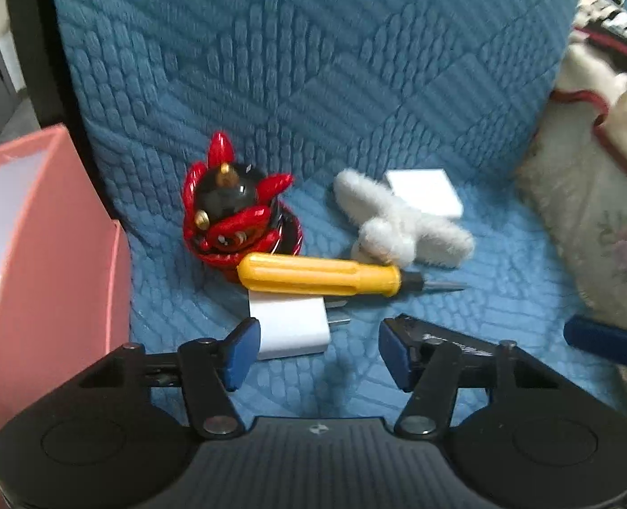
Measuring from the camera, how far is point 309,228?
254 mm

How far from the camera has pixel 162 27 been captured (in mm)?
133

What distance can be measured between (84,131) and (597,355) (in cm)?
41.0

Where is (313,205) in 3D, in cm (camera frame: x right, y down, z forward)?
(0.0, -3.8, 26.1)

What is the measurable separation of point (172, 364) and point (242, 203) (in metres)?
0.094

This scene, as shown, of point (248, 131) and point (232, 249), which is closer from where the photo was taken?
point (232, 249)

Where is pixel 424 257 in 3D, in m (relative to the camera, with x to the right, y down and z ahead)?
(0.080, 0.002, 0.235)

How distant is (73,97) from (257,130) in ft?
0.399

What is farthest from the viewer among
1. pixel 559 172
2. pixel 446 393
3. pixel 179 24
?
pixel 559 172

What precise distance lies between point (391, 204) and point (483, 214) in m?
0.114

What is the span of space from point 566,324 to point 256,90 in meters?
0.288

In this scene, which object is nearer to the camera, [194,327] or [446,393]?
[446,393]

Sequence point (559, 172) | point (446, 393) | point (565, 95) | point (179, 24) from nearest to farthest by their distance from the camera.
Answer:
point (446, 393) < point (179, 24) < point (565, 95) < point (559, 172)

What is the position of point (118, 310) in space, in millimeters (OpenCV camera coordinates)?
(-123, 35, 186)

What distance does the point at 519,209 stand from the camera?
0.914 feet

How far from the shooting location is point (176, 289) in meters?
0.216

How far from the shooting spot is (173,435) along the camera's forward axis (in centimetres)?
5.6

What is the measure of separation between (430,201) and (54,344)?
25.4 centimetres

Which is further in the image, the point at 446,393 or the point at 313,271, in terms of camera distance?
the point at 313,271

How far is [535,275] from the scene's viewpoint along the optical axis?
0.241 m

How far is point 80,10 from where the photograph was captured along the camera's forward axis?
0.337 feet

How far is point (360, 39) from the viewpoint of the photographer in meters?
0.172

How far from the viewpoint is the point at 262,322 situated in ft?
0.606
